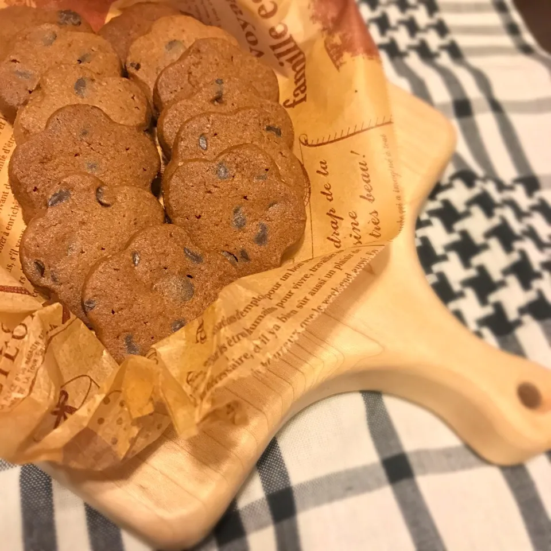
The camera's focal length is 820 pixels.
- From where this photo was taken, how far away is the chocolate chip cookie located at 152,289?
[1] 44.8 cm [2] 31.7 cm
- [2]
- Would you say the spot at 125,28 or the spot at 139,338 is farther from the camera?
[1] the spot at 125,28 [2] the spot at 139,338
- [1]
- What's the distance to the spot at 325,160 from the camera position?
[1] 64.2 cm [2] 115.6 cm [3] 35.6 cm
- [3]
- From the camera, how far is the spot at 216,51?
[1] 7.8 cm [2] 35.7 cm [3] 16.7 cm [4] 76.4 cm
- [2]
